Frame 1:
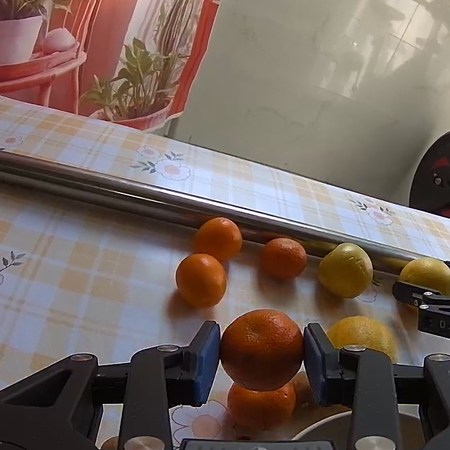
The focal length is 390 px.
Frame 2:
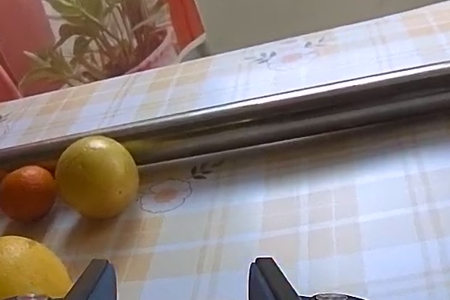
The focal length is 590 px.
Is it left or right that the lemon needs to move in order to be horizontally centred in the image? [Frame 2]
Right
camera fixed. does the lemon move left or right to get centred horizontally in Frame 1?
Left
